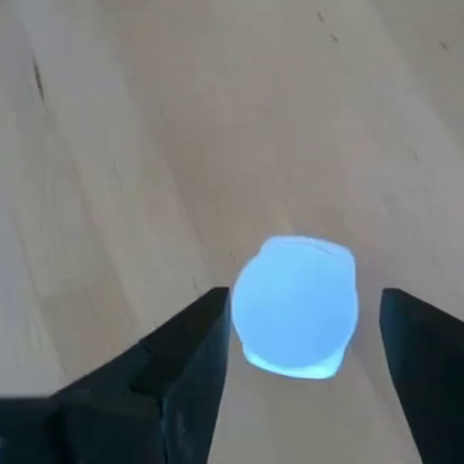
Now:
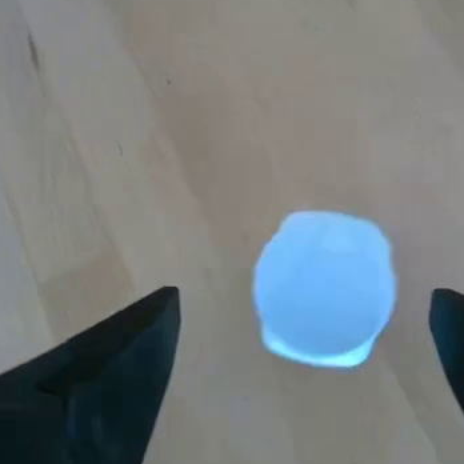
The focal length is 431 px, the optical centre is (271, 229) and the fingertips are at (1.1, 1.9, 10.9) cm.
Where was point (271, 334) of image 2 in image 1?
[250, 349]
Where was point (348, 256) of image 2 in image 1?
[318, 278]
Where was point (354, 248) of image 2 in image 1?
[323, 270]
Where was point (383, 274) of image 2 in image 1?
[348, 292]
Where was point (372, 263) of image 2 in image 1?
[339, 283]
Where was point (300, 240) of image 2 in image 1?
[276, 263]
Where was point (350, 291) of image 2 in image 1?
[315, 309]
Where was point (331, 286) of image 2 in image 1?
[299, 305]
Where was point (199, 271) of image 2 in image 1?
[189, 288]
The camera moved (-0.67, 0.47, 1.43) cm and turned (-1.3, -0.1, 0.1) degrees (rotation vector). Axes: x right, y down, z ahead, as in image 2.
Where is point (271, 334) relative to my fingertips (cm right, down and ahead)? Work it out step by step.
Match in image 1: (250, 349)
Lens distortion: small
Corrected for the turn = (250, 349) rotated by (1.3, 0.1, -0.1) degrees = (251, 339)
Parallax in x = 251 - 271 = -20 px
Pixels from centre = 251 - 271 = -20 px
Depth = (focal length × move right - pixels from centre × move ahead) / parallax = (431 × (-0.67) - (-20) × 1.43) / (-20) = (-288.77 - (-28.6)) / (-20) = -260.17 / (-20) = 13.0 cm
Right of the camera = (x - centre x) × depth / focal length = (271 - 271) × 13.0 / 431 = 0.0 cm
Down from the camera = (y - centre y) × depth / focal length = (334 - 229) × 13.0 / 431 = 3.2 cm
Offset = (right, down, depth) - fingertips = (0.0, 3.2, 13.0) - (1.1, 1.9, 10.9) = (-1.1, 1.3, 2.1) cm
Would the fingertips close on that exact spot? no
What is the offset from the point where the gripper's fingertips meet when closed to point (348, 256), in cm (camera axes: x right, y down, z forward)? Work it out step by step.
Match in image 1: (318, 278)
Lens distortion: small
Corrected for the turn = (318, 278) rotated by (1.3, 0.1, -0.1) degrees = (319, 268)
Parallax in x = 319 - 348 = -29 px
Pixels from centre = 319 - 271 = 48 px
Depth = (focal length × move right - pixels from centre × move ahead) / parallax = (431 × (-0.67) - 48 × 1.43) / (-29) = (-288.77 - 68.64) / (-29) = -357.41 / (-29) = 12.3 cm
Right of the camera = (x - centre x) × depth / focal length = (348 - 271) × 12.3 / 431 = 2.2 cm
Down from the camera = (y - centre y) × depth / focal length = (256 - 229) × 12.3 / 431 = 0.8 cm
Offset = (right, down, depth) - fingertips = (2.2, 0.8, 12.3) - (1.1, 1.9, 10.9) = (1.1, -1.1, 1.4) cm
Would the fingertips close on that exact spot? no
